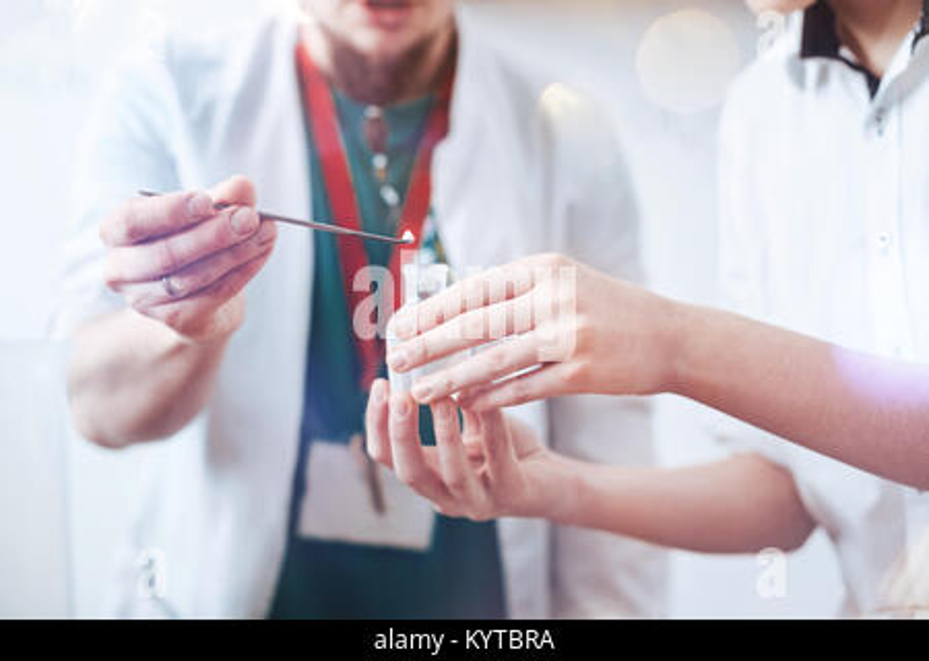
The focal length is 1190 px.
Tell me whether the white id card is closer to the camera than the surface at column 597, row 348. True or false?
False.
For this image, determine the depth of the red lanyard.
About 99 centimeters.
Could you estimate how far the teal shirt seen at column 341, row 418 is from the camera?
About 99 centimeters.
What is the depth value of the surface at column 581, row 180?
About 101 centimeters.
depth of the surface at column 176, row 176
About 96 centimeters.
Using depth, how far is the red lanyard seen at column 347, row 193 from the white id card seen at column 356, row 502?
About 26 centimeters.
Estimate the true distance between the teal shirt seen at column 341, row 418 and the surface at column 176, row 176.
About 24 centimeters.
